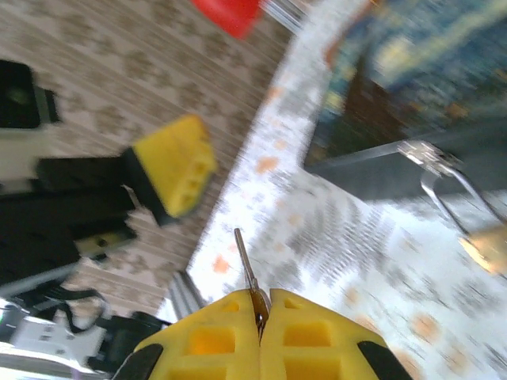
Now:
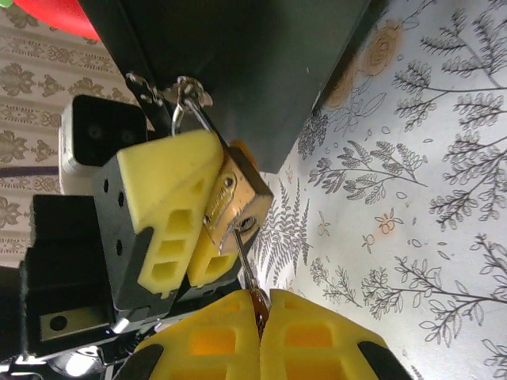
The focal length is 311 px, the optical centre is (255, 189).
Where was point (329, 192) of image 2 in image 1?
[422, 218]
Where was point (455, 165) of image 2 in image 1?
out of view
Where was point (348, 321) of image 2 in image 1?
on the gripper
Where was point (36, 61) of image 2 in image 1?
[101, 19]
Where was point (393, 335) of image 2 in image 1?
[489, 330]
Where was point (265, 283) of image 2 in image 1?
[312, 283]
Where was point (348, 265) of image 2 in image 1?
[438, 275]
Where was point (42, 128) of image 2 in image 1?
[83, 82]
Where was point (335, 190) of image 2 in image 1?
[429, 217]
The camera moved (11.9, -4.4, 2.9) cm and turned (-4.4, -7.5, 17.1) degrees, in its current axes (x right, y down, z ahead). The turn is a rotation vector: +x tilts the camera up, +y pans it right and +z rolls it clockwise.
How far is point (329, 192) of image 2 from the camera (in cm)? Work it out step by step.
Match in image 1: (422, 218)
Lens distortion: small
With the camera's turn undone = (422, 218) rotated by (4.4, 7.5, -17.1) degrees = (476, 135)
Parallax in x = 476 − 329 = 147 px
Pixels from centre = 476 − 255 = 221 px
Depth = (focal length × move right − pixels from centre × move ahead) ÷ parallax = (311 × 11.9 − 221 × 2.9) ÷ 147 = (3700.9 − 640.9) ÷ 147 = 3060 ÷ 147 = 20.8 cm
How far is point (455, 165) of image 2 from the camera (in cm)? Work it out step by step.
Match in image 1: out of view, so can't triangulate
Depth ≈ 12.0 cm
